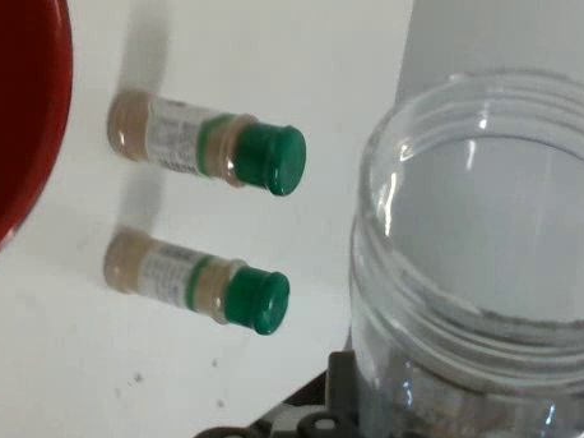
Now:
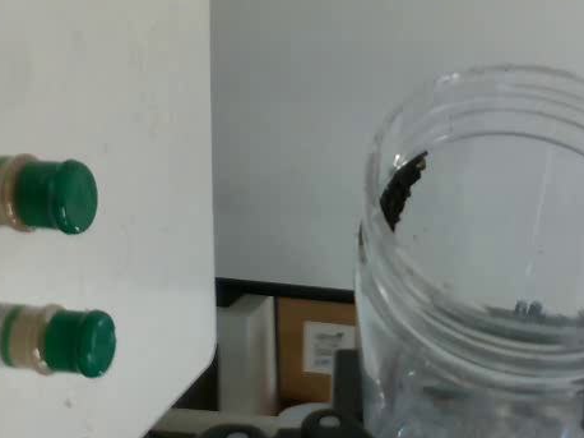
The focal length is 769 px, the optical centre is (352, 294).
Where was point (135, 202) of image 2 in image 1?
[309, 188]
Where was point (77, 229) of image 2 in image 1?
[282, 191]
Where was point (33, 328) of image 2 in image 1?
[219, 278]
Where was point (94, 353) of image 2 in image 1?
[270, 312]
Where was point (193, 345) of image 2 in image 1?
[326, 338]
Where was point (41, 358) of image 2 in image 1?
[220, 307]
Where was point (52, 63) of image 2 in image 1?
[272, 42]
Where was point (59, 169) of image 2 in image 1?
[281, 132]
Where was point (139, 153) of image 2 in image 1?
[322, 143]
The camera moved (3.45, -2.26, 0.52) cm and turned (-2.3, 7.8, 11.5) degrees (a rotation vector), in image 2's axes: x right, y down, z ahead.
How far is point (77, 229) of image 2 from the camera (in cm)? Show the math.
Match in image 1: (282, 191)
Lens distortion: small
With the camera's turn undone = (282, 191) rotated by (2.3, -7.8, -11.5) degrees = (151, 184)
Shift in x = 151 − 77 = 74 px
Pixels from centre = 151 − 352 = -201 px
Depth = (focal length × move right − pixels from centre × move ahead) / shift = (769 × 3.45 − (-201) × 0.52) / 74 = (2653.05 − (-104.52)) / 74 = 2757.57 / 74 = 37.3 cm
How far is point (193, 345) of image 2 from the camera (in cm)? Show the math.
Match in image 1: (326, 338)
Lens distortion: small
With the camera's turn undone = (326, 338) rotated by (2.3, -7.8, -11.5) degrees = (227, 323)
Shift in x = 227 − 193 = 34 px
Pixels from centre = 227 − 352 = -125 px
Depth = (focal length × move right − pixels from centre × move ahead) / shift = (769 × 3.45 − (-125) × 0.52) / 34 = (2653.05 − (-65)) / 34 = 2718.05 / 34 = 79.9 cm
